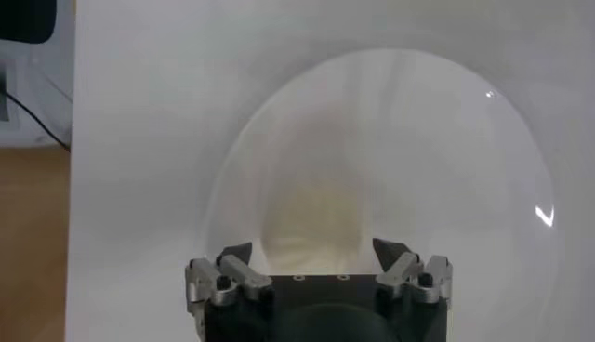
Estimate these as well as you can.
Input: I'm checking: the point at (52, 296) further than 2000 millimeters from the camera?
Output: No
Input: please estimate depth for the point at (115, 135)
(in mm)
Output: 229 millimeters
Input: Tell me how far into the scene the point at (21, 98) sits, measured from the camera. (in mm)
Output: 698 millimeters
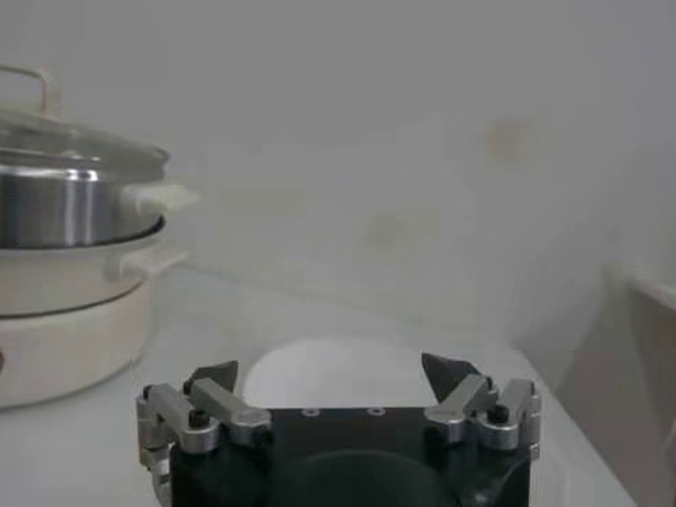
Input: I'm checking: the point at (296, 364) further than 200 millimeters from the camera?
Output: Yes
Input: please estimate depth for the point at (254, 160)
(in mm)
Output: 752 millimeters
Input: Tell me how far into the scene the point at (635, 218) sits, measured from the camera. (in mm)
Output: 744 millimeters
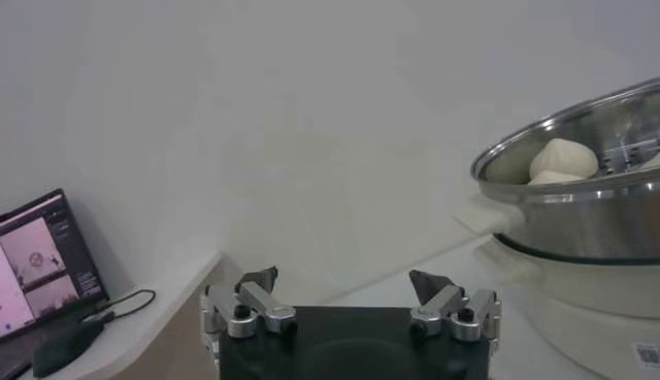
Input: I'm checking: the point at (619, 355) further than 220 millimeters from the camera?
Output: Yes
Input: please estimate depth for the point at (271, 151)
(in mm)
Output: 708 millimeters
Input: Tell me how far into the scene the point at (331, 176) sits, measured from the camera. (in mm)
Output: 709 millimeters
